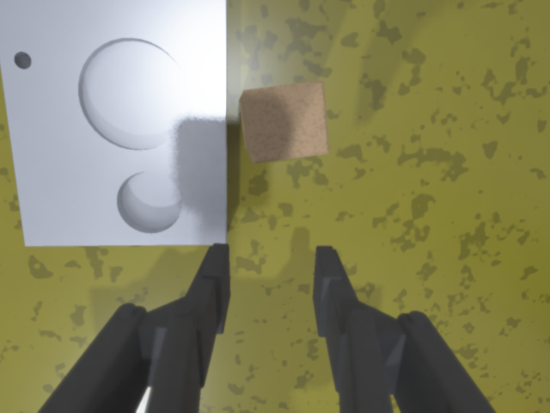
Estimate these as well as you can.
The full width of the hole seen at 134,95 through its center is 2 inches.
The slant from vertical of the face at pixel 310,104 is 90°.
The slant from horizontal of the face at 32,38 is 0°.
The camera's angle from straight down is 15°.
